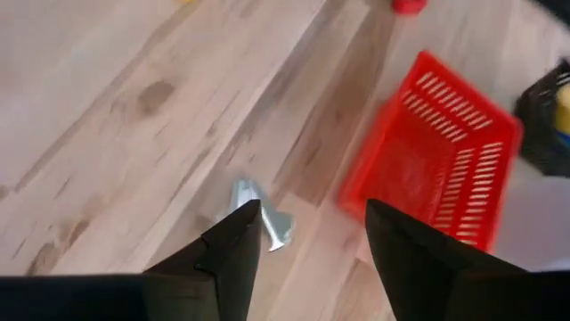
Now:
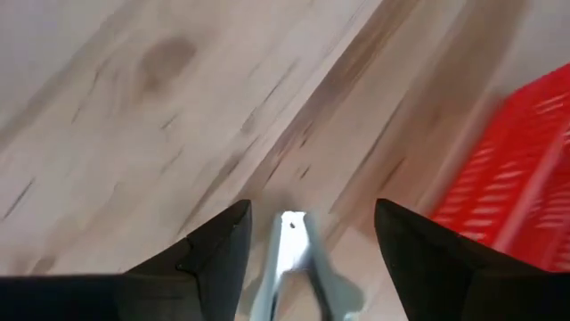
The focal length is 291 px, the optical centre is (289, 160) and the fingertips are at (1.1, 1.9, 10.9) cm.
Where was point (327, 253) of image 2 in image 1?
[273, 209]
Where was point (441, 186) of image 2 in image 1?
[348, 163]
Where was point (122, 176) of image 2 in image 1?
[130, 167]
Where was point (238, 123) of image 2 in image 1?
[204, 131]
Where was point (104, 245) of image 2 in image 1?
[121, 212]
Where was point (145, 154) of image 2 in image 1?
[144, 154]
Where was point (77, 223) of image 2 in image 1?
[102, 199]
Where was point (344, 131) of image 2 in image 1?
[276, 130]
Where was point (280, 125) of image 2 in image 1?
[233, 129]
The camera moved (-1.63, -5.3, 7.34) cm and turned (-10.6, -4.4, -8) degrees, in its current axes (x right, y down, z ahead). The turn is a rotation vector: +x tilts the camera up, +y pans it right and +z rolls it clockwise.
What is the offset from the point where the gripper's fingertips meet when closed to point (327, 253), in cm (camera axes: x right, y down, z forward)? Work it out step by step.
In image 1: (273, 209)
Lens distortion: small
Without the rotation = (273, 209) rotated by (10.6, 4.4, 8) degrees = (293, 154)
Shift in y = 154 - 253 = -99 px
Pixels from centre = 154 - 160 = -6 px
Depth = (focal length * move down - pixels from centre * move ahead) / shift = (291 * (-5.3) - (-6) * 7.34) / (-99) = (-1542.3 - (-44.04)) / (-99) = -1498.26 / (-99) = 15.1 cm
Right of the camera = (x - centre x) * depth / focal length = (327 - 289) * 15.1 / 291 = 2.0 cm
Down from the camera = (y - centre y) * depth / focal length = (253 - 160) * 15.1 / 291 = 4.8 cm
From the fingertips = (right, down, depth) - fingertips = (2.0, 4.8, 15.1) - (1.1, 1.9, 10.9) = (0.9, 2.9, 4.2) cm
Between the fingers? no
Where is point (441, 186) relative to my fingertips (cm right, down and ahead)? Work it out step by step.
In image 1: (348, 163)
Lens distortion: small
Without the rotation = (348, 163) rotated by (10.6, 4.4, 8) degrees = (375, 118)
Shift in y = 118 - 186 = -68 px
Pixels from centre = 118 - 160 = -42 px
Depth = (focal length * move down - pixels from centre * move ahead) / shift = (291 * (-5.3) - (-42) * 7.34) / (-68) = (-1542.3 - (-308.28)) / (-68) = -1234.02 / (-68) = 18.1 cm
Right of the camera = (x - centre x) * depth / focal length = (441 - 289) * 18.1 / 291 = 9.5 cm
Down from the camera = (y - centre y) * depth / focal length = (186 - 160) * 18.1 / 291 = 1.6 cm
From the fingertips = (right, down, depth) - fingertips = (9.5, 1.6, 18.1) - (1.1, 1.9, 10.9) = (8.4, -0.3, 7.2) cm
Between the fingers? no
